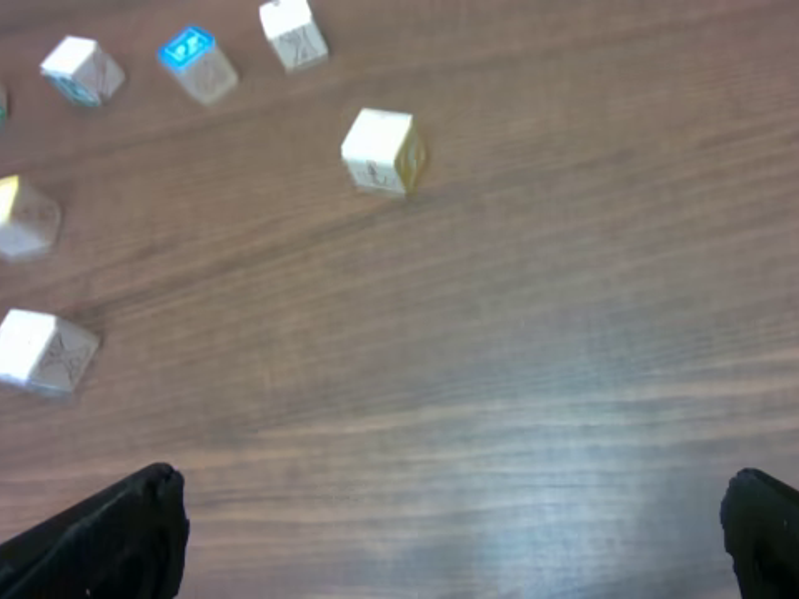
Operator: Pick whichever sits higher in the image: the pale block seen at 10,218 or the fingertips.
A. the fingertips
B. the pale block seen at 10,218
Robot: B. the pale block seen at 10,218
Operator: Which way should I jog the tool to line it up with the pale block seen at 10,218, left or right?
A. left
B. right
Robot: A. left
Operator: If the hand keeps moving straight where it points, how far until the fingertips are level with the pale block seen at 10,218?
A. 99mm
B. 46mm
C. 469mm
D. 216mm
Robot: D. 216mm
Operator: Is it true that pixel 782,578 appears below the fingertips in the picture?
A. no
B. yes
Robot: B. yes
